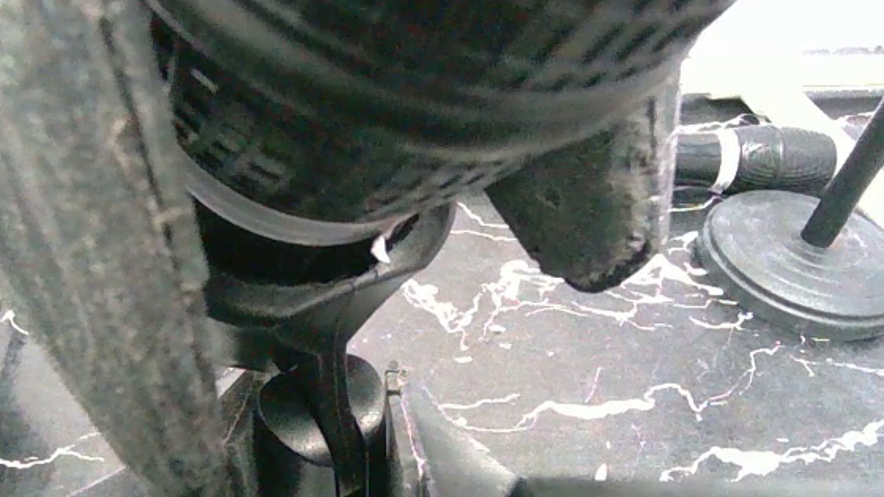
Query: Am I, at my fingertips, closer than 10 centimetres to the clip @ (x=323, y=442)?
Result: Yes
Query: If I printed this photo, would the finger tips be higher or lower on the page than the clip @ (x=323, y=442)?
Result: Higher
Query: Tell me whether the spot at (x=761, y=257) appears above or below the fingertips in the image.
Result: Above
